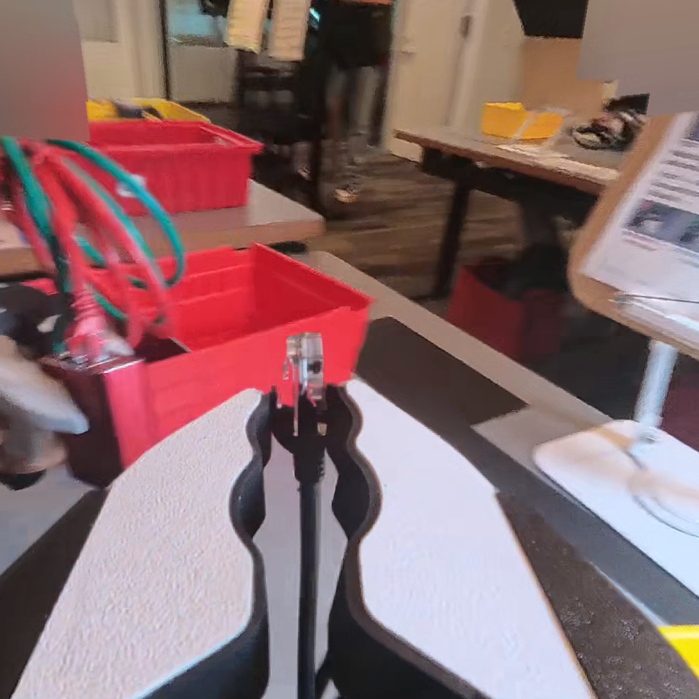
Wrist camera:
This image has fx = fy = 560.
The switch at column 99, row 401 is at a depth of 23 centimeters.
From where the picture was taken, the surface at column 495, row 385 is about 66 centimeters away.
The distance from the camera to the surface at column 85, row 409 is 24 centimeters.
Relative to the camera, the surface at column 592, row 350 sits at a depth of 243 centimeters.
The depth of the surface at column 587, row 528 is 46 centimeters.
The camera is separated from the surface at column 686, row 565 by 43 centimeters.
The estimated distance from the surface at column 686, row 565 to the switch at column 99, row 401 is 44 centimeters.
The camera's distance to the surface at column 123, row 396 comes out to 23 centimeters.
